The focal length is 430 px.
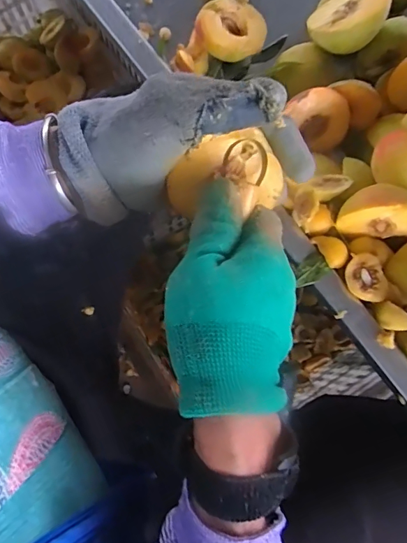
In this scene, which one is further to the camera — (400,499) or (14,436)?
(400,499)

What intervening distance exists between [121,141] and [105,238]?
0.189m

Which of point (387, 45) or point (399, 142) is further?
point (387, 45)

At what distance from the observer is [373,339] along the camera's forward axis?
1.113 feet

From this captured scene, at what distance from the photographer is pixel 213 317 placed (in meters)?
0.205

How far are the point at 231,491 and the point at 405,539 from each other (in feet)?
0.764

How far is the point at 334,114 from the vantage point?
0.386 meters

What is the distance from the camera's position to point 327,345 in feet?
2.431

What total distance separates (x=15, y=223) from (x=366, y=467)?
13.31 inches

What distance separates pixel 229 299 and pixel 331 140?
0.257 meters

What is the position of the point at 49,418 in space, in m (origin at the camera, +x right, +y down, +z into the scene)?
(-0.090, 0.086, 0.251)

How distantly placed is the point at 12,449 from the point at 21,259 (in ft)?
0.698

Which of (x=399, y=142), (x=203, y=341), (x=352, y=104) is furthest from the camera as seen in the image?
(x=352, y=104)

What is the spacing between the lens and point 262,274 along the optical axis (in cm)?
21.9

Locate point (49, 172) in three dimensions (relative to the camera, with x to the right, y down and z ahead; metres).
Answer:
(-0.091, -0.059, 0.251)

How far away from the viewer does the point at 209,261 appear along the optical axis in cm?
21.7

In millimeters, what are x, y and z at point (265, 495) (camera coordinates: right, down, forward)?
(28, 103, 205)

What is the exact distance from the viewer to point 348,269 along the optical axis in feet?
1.127

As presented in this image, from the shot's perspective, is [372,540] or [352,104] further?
[352,104]

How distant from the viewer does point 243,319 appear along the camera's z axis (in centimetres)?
20.9

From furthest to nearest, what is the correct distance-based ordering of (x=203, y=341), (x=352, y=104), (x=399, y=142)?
(x=352, y=104) > (x=399, y=142) > (x=203, y=341)

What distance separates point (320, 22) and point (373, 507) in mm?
414

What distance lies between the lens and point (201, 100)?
0.220 m
